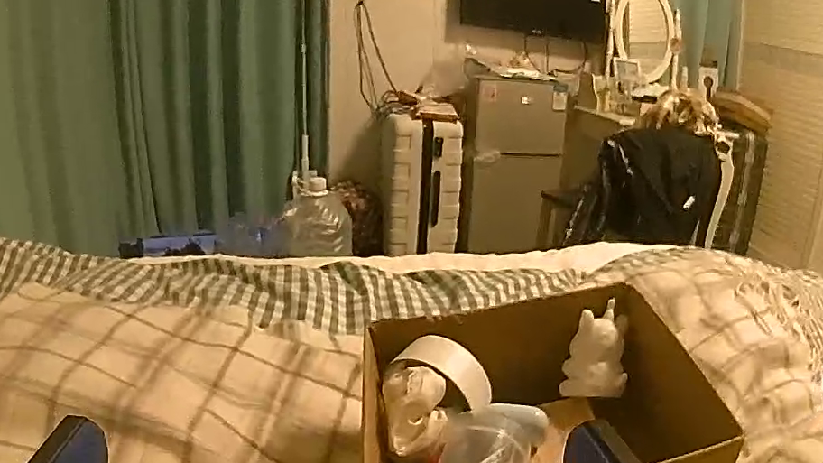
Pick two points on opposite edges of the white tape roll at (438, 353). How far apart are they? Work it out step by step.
Real size: about 6.5 cm
Opposite edges: (412, 344), (491, 393)
Apparent size = sqrt((491 - 412)^2 + (393 - 344)^2) = 93 px
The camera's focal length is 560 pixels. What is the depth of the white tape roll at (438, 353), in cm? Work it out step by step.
Distance = focal length * real size / apparent size = 560 * 6.5 / 93 = 39.1 cm
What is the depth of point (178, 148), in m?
2.364
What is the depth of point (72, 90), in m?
1.707
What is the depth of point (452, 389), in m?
0.353
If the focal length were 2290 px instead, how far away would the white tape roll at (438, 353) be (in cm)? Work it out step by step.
Distance = focal length * real size / apparent size = 2290 * 6.5 / 93 = 160.1 cm
